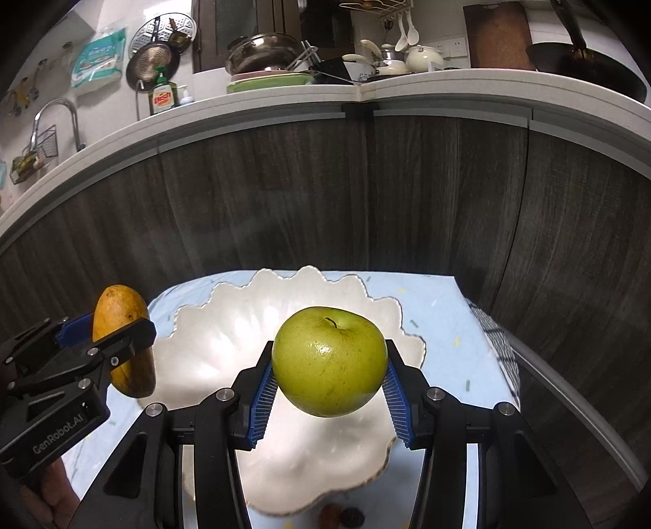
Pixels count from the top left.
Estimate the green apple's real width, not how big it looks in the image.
About 4.4 cm.
